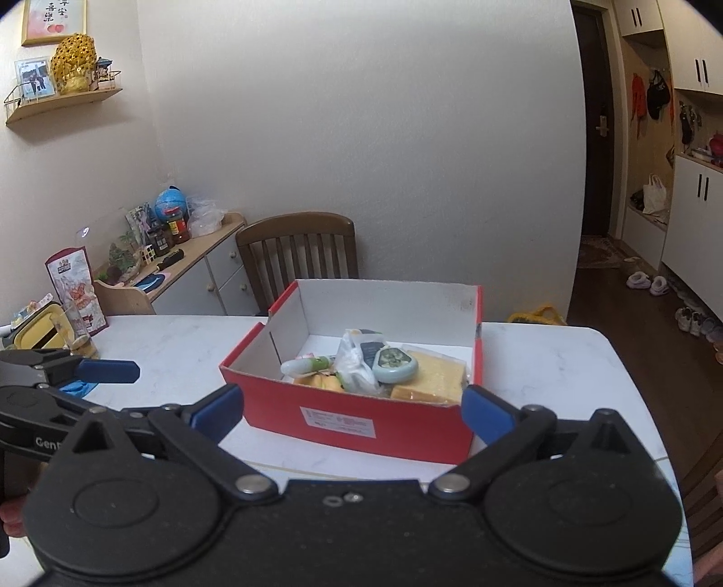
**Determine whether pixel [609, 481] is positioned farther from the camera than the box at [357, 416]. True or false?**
False

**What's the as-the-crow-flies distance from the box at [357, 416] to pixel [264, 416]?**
5.3 in

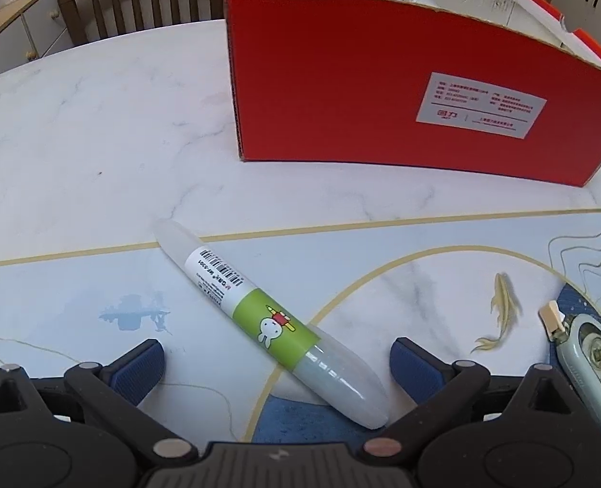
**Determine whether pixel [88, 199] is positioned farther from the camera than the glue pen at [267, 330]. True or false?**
True

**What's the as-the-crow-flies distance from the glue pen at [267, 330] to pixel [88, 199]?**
5.9 in

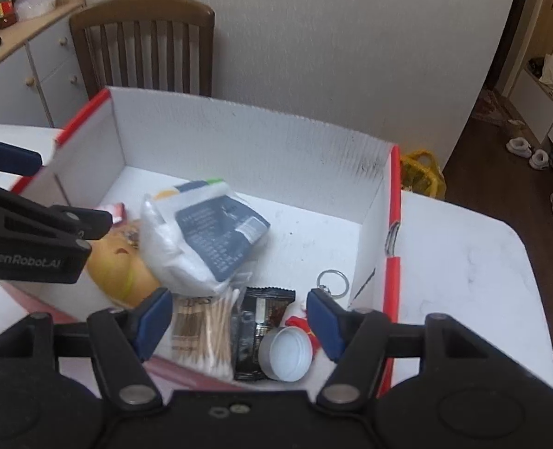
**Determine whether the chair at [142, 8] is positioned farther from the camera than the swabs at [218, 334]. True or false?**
True

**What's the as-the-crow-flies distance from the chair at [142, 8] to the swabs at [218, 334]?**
36.8 in

